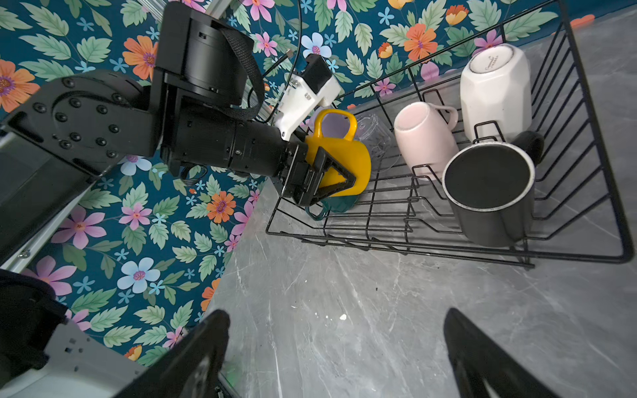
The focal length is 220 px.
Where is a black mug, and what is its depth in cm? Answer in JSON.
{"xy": [489, 171], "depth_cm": 23.1}
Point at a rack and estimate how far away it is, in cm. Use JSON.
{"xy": [567, 220], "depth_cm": 26.8}
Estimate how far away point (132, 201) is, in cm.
60.9
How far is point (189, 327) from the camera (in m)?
0.70
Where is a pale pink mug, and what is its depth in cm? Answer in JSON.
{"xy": [428, 145], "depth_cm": 32.2}
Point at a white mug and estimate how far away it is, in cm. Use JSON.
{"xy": [496, 73], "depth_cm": 26.4}
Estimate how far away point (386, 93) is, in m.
0.64
